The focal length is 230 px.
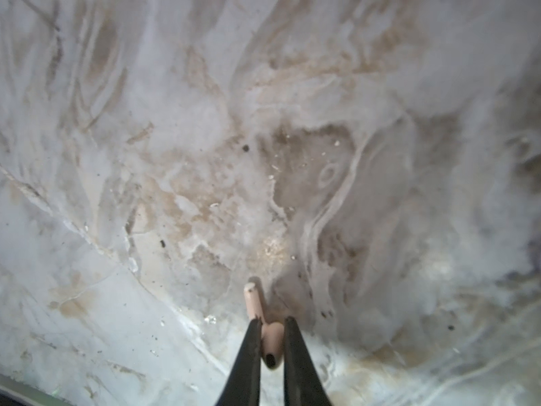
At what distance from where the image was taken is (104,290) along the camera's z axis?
0.143 meters

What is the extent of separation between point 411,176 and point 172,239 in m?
0.105

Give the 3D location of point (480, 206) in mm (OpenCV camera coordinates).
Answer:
(64, 1, 68)

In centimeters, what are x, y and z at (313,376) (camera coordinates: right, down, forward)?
(1.2, 4.6, 6.5)

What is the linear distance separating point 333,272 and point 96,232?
0.131 meters

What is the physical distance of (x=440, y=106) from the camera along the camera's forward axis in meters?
0.065

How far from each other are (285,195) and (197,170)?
4.0 cm

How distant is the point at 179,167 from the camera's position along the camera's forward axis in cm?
10.1

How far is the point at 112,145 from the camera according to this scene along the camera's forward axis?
11.1cm

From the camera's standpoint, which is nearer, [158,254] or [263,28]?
[263,28]

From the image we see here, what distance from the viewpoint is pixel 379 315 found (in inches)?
3.45

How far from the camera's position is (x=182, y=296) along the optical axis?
121 millimetres

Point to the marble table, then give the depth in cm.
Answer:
(200, 176), 9.9 cm

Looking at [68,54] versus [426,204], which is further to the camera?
[68,54]

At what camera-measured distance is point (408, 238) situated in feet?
0.253

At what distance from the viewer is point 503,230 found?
68 millimetres

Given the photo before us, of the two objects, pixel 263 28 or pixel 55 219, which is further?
pixel 55 219

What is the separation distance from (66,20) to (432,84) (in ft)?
0.488
